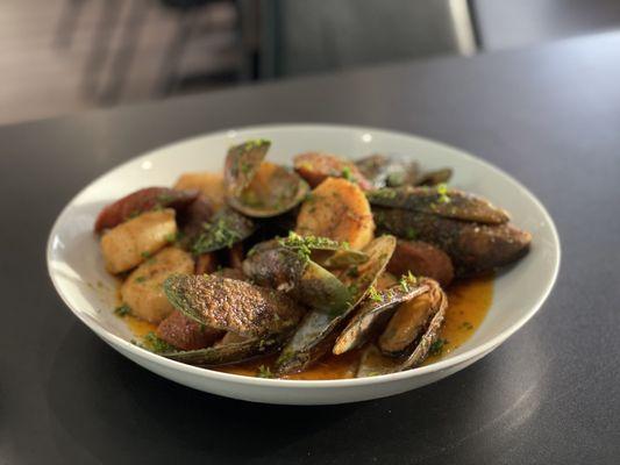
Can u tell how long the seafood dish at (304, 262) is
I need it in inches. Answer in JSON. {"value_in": 8.7}
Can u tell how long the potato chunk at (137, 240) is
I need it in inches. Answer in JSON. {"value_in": 1.8}
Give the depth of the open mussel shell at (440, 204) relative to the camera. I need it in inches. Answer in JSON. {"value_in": 23.9}
